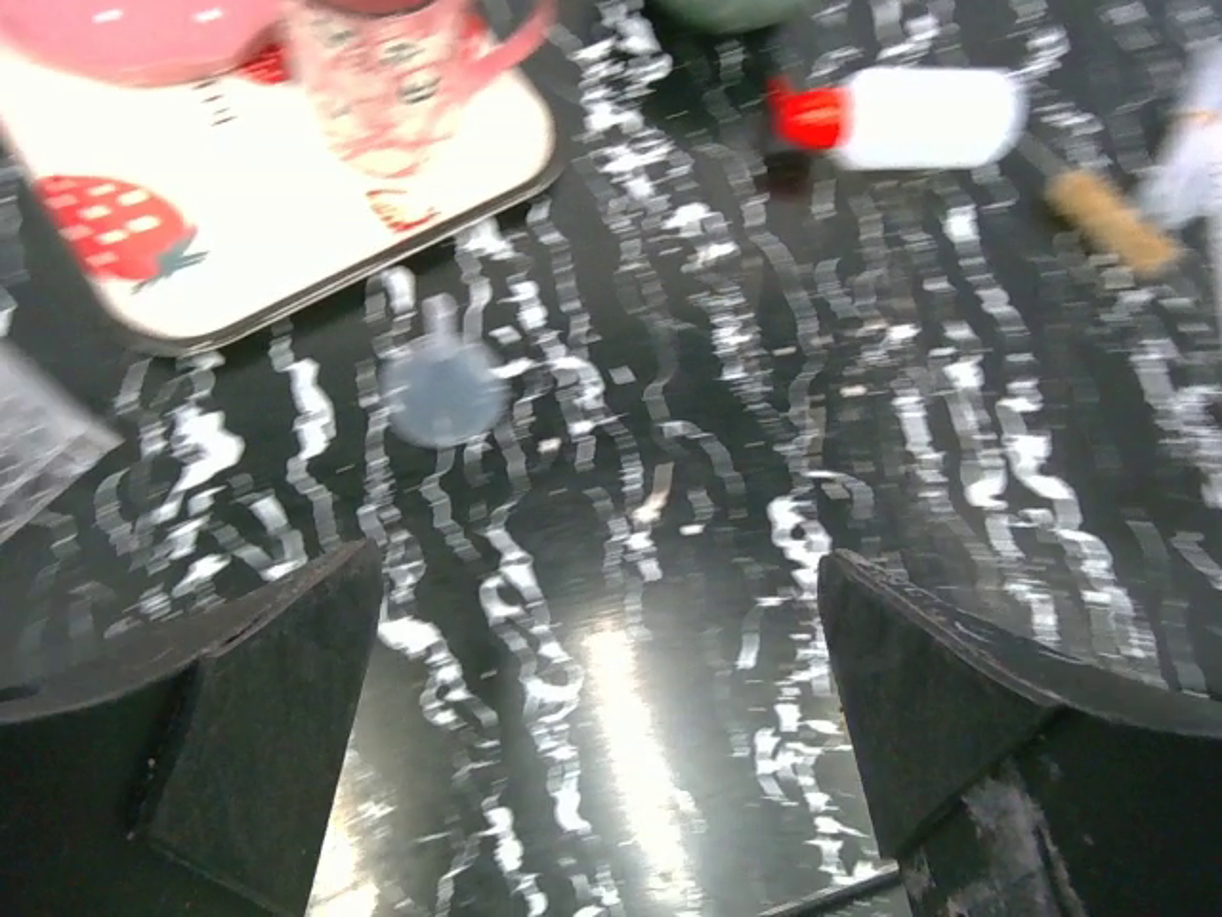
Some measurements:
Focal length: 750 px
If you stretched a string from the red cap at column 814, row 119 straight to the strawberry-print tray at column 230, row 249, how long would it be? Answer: Roughly 13.5 inches.
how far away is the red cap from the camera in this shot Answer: Roughly 17.6 inches.
